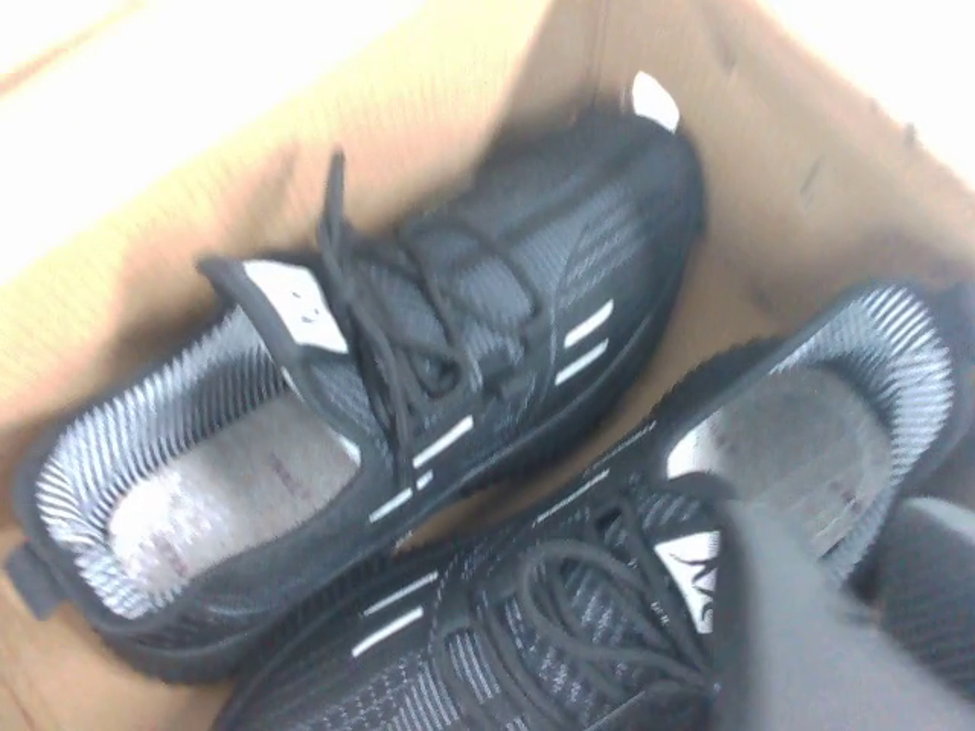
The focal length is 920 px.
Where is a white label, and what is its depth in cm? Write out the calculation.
Position in the image: (293, 290)
Endpoints: (269, 260), (336, 352)
Size in pixels = sqrt((336 - 269)**2 + (352 - 260)**2) = 114 px
True size ~ 3.4 cm
Depth = focal length * true size / size in pixels = 920 * 3.4 / 114 = 27.4 cm
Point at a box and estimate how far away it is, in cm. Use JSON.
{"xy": [174, 137], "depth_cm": 26.8}
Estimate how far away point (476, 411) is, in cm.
30.6
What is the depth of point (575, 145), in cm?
35.0
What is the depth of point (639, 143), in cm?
35.0
